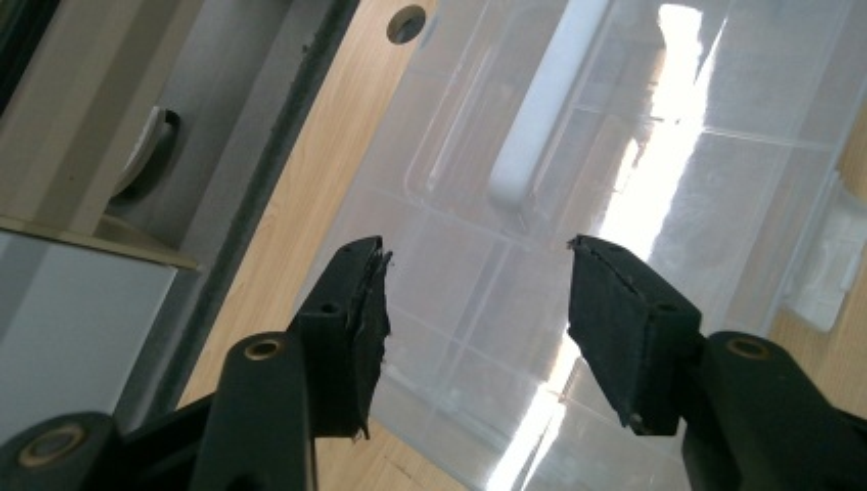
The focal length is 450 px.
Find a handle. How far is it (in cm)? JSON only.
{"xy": [542, 113], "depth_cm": 13.7}
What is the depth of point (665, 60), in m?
0.283
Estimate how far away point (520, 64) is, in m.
0.270
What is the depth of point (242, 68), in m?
1.659
